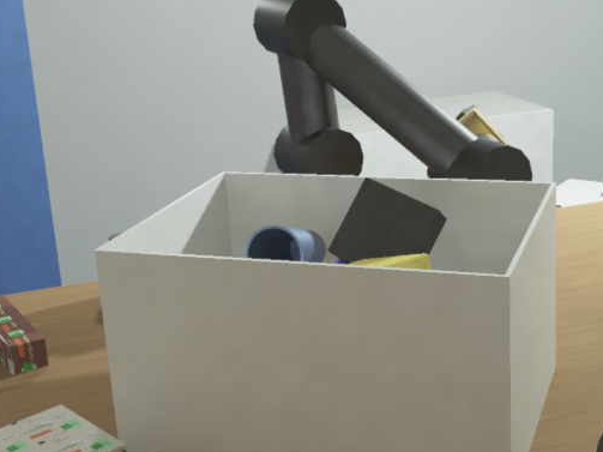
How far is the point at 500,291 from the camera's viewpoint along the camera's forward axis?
872mm

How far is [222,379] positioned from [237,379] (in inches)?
0.66

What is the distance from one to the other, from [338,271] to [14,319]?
59.2 cm

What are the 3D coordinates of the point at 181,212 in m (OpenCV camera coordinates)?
(-0.134, -0.015, 1.163)

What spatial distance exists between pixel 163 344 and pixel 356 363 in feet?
0.645

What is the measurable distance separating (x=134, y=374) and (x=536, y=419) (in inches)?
16.12

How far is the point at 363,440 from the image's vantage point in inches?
37.92

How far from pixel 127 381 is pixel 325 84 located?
60.3 centimetres

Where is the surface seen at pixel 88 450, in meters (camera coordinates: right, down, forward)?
(-0.191, 0.200, 0.929)

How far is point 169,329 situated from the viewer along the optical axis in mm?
1002

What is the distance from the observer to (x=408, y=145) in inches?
55.15

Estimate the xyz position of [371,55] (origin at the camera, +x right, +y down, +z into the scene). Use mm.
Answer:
(95, -234, 1420)

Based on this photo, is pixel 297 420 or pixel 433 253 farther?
pixel 433 253

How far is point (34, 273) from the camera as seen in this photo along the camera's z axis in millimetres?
2543

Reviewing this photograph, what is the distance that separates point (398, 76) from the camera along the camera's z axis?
1.413 metres

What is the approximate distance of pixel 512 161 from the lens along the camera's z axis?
1.345 metres

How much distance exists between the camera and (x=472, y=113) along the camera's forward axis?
59.06 inches

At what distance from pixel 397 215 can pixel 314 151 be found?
0.431m

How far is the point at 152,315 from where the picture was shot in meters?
1.005
